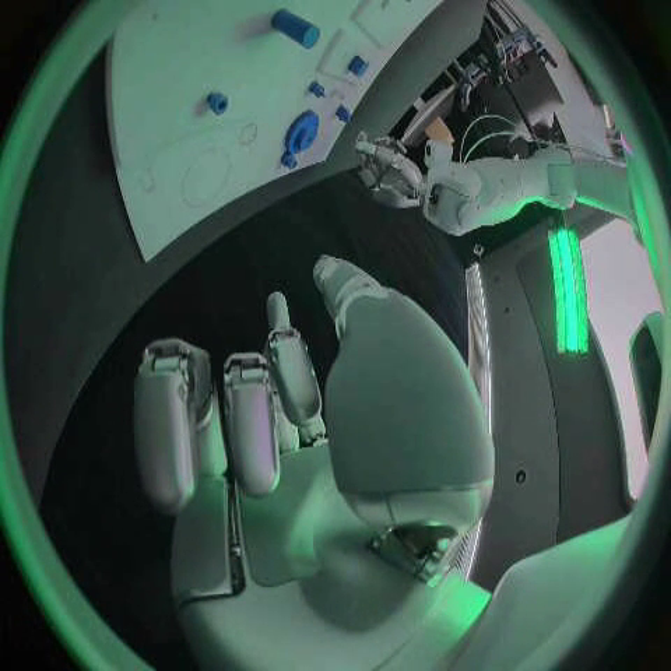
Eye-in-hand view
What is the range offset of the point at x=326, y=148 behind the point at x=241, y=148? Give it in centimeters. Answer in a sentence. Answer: From the camera, the point at x=326, y=148 is more distant than the point at x=241, y=148 by 16.3 cm.
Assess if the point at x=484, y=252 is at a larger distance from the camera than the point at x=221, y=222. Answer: yes
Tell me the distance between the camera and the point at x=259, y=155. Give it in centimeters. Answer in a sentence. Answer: The scene depth at the point at x=259, y=155 is 20.0 cm.
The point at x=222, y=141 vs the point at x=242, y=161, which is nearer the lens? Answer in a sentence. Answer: Between the point at x=242, y=161 and the point at x=222, y=141, the nearer to the camera turns out to be the point at x=222, y=141.
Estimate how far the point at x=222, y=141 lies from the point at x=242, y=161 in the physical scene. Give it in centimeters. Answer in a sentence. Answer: The 3D distance between the point at x=242, y=161 and the point at x=222, y=141 comes to 5.0 cm.
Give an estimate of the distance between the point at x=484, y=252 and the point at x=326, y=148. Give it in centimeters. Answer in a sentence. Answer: The segment joining the point at x=484, y=252 and the point at x=326, y=148 has a length of 312.9 cm.
